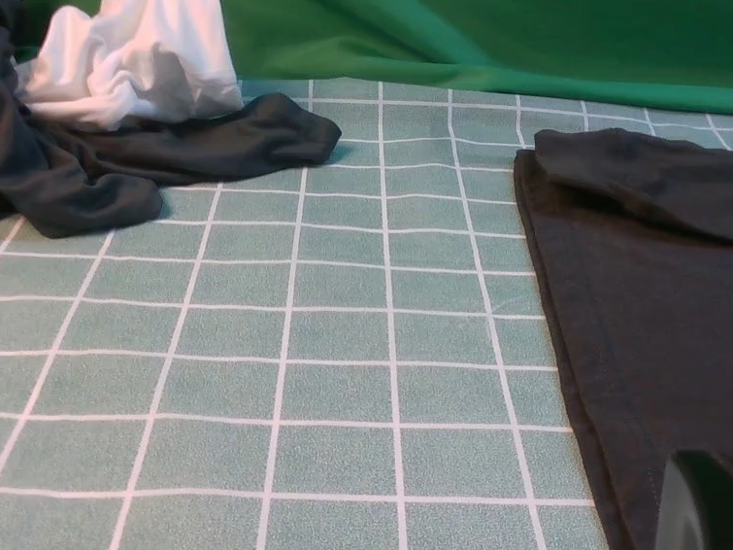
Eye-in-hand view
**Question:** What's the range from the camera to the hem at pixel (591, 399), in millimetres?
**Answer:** 364 millimeters.

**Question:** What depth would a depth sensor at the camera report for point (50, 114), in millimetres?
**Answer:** 494 millimeters.

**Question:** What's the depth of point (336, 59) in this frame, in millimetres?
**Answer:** 639 millimeters.

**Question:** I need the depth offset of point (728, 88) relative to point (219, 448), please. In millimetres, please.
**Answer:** 315 millimeters.

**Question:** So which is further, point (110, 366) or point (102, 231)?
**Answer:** Point (102, 231).

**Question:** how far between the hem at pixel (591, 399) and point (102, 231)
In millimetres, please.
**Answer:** 263 millimeters.

